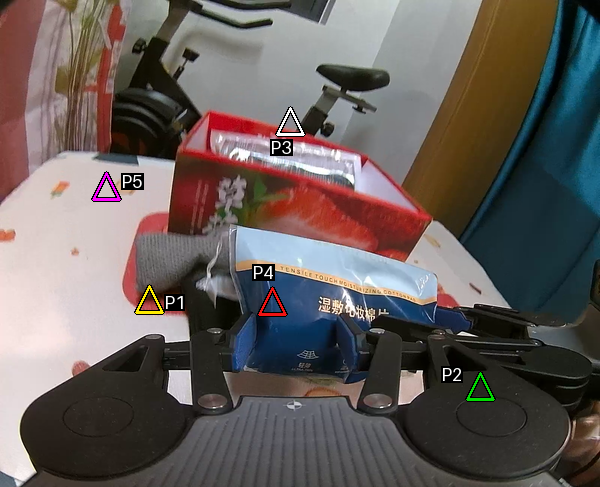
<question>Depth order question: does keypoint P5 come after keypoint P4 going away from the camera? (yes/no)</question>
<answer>yes</answer>
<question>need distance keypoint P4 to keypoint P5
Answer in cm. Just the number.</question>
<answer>38.1</answer>
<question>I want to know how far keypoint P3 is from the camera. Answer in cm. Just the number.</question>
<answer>111.7</answer>
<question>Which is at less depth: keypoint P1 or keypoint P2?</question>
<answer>keypoint P2</answer>
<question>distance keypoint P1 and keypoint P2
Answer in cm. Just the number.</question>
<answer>27.0</answer>
